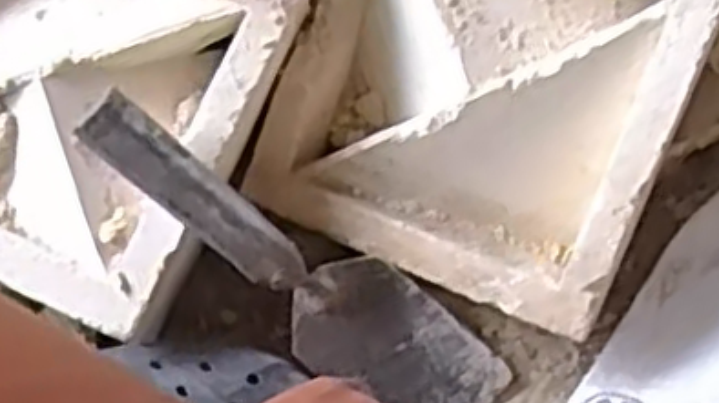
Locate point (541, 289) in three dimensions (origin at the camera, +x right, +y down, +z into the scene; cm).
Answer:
(9.0, 4.4, 55.0)

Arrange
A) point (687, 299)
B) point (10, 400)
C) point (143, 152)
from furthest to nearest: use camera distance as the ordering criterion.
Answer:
point (687, 299)
point (143, 152)
point (10, 400)

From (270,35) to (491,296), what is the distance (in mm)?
171

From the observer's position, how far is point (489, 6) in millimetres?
567

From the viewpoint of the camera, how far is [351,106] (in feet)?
2.02

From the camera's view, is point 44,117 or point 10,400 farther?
point 44,117

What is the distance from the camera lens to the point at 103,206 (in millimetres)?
547

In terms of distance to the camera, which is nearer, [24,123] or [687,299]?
[24,123]

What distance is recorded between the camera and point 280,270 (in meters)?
0.53

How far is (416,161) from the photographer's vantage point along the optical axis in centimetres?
57.7

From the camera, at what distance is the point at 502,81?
0.56 metres

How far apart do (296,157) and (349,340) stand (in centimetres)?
10.1

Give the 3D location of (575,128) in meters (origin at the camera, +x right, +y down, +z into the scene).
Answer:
(0.109, -0.037, 0.563)

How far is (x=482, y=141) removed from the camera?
1.867ft

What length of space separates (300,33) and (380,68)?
50 mm

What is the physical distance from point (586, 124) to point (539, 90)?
0.102 ft

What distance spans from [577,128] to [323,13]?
0.14 meters

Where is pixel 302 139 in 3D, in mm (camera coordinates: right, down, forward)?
(-31, -33, 588)

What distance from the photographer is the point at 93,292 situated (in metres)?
0.53

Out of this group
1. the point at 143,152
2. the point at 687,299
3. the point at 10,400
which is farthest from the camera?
the point at 687,299

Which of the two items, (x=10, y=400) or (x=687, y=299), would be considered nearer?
(x=10, y=400)

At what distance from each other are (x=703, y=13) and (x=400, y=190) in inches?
6.84

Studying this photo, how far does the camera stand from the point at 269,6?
0.54m
